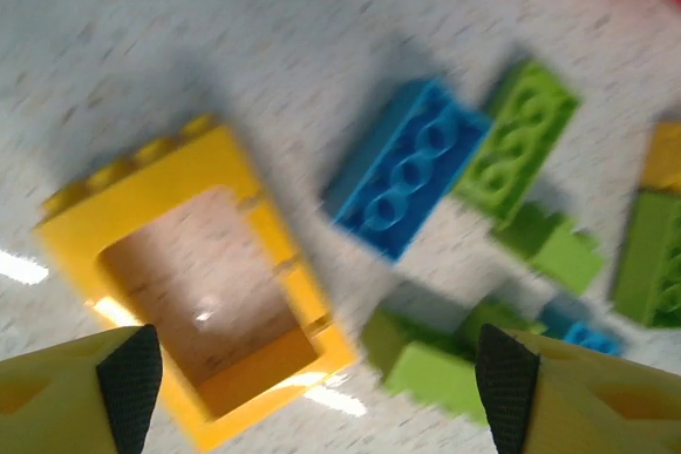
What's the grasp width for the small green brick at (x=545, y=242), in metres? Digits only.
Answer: 0.025
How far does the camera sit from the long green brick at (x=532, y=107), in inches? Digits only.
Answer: 7.5
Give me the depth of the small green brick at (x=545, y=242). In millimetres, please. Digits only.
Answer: 177
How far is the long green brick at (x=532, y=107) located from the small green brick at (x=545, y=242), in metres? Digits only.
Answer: 0.057
